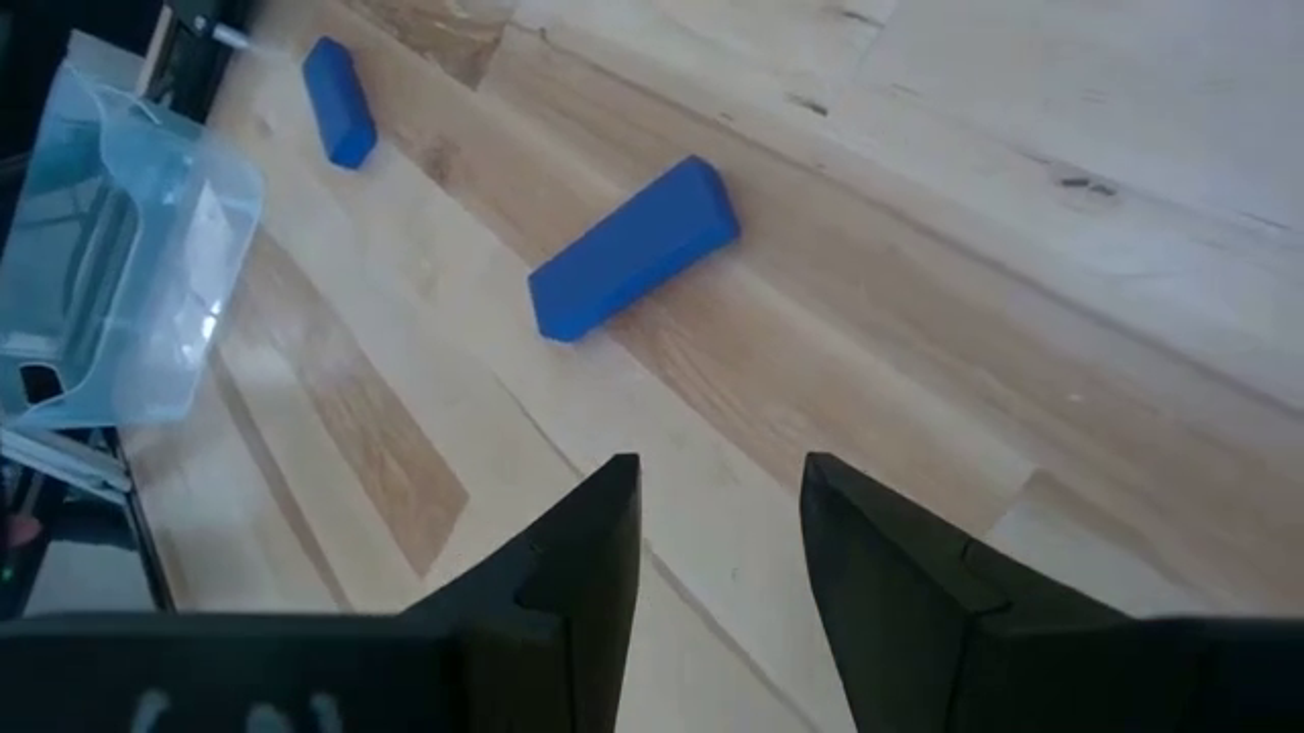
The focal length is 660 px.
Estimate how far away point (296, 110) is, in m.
0.394
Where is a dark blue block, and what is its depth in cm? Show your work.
Position in the image: (673, 224)
Opposite edges: (607, 219), (651, 287)
Size in pixels = √((651 - 607)² + (287 - 219)²) = 81 px
Real size ≈ 2.7 cm
Depth = focal length × real size / size in pixels = 660 × 2.7 / 81 = 22.0 cm
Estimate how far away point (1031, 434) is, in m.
0.149
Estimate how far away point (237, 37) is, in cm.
44.3
